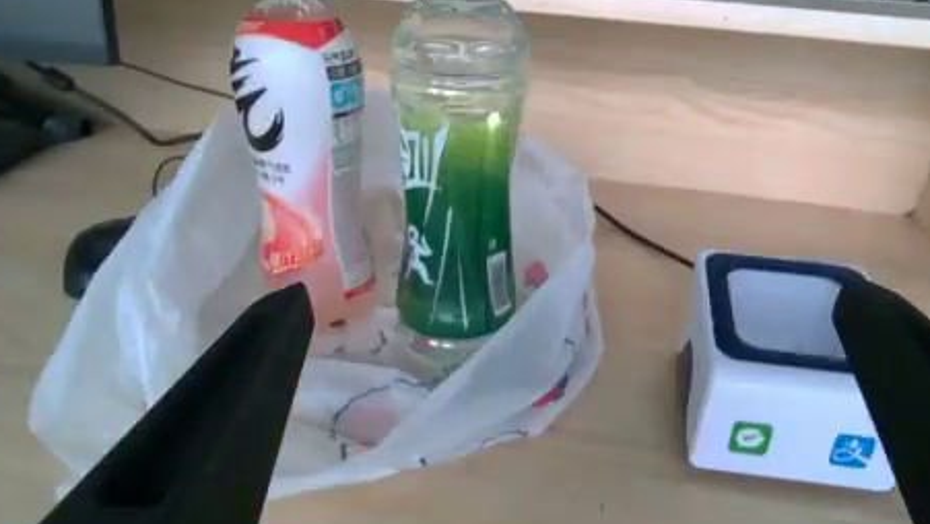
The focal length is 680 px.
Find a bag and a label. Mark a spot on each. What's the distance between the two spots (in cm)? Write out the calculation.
Bag: at (382, 440), depth ≈ 32.9 cm
Label: at (295, 64), depth ≈ 32.9 cm
Gap across the image ≈ 18.7 cm
Depth gap = 32.9 - 32.9 = 0.0 cm
Total distance = sqrt(gap across the image^2 + depth gap^2) = sqrt(18.7^2 + 0.0^2) = 18.7 cm
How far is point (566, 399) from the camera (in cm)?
36.2
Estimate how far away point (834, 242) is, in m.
0.582
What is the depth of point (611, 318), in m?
0.450
